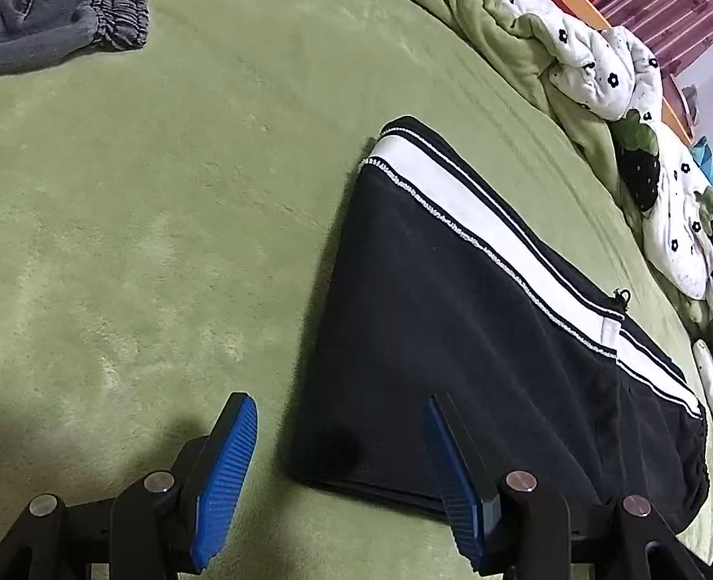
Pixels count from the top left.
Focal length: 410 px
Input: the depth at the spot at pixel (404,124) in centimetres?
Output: Approximately 27.3 cm
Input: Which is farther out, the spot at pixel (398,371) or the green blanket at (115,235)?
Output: The spot at pixel (398,371)
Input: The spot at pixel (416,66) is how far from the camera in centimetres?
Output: Approximately 42.7 cm
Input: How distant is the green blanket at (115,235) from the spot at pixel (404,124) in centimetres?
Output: Approximately 20.5 cm
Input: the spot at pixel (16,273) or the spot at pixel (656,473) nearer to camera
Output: The spot at pixel (16,273)
